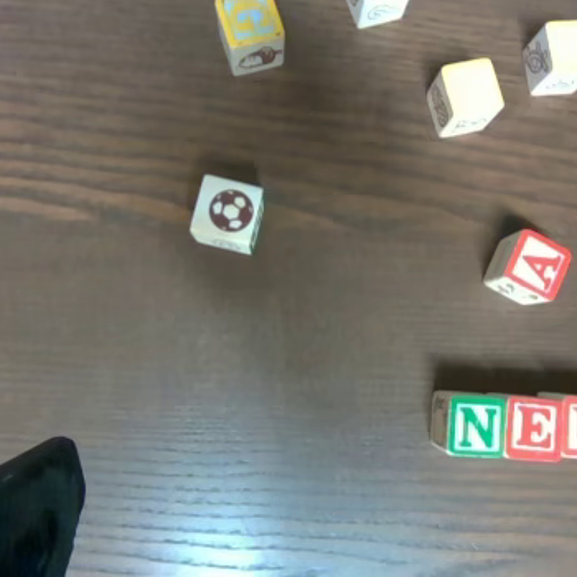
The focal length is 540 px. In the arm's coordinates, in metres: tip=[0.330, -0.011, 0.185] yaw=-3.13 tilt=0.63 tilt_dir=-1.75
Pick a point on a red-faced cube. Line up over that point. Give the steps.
Red-faced cube: pixel (533, 261)
Going straight down, the gripper lands at: (286, 403)
Error right in the picture ≈ 0.125 m
Error up in the picture ≈ 0.075 m
Picture right, in the arm's axes = (cos(yaw), sin(yaw)) = (cos(-3.13), sin(-3.13)) = (-1.000, -0.012)
Picture up, in the arm's axes = (-sin(yaw), cos(yaw)) = (0.012, -1.000)
Move = error right × picture right + error up × picture up = 0.125 × (-1.000, -0.012) + 0.075 × (0.012, -1.000) = (-0.124, -0.076) m
New position = tip + move = (0.330, -0.011) + (-0.124, -0.076) = (0.206, -0.087) m
Distance to move = √((-0.124)² + (-0.076)²) = 0.145 m
Lined up before the move (within 0.02 m)? 0.145 ≥ 0.02, so no
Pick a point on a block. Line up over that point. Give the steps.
Block: pixel (246, 10)
Going straight down, the gripper lands at: (286, 403)
Error right in the picture ≈ -0.027 m
Error up in the picture ≈ 0.202 m
Picture right, in the arm's axes = (cos(yaw), sin(yaw)) = (cos(-3.13), sin(-3.13)) = (-1.000, -0.012)
Picture up, in the arm's axes = (-sin(yaw), cos(yaw)) = (0.012, -1.000)
Move = error right × picture right + error up × picture up = -0.027 × (-1.000, -0.012) + 0.202 × (0.012, -1.000) = (0.029, -0.202) m
New position = tip + move = (0.330, -0.011) + (0.029, -0.202) = (0.359, -0.213) m
Distance to move = √(0.029² + (-0.202)²) = 0.204 m
Lined up before the move (within 0.02 m)? 0.204 ≥ 0.02, so no
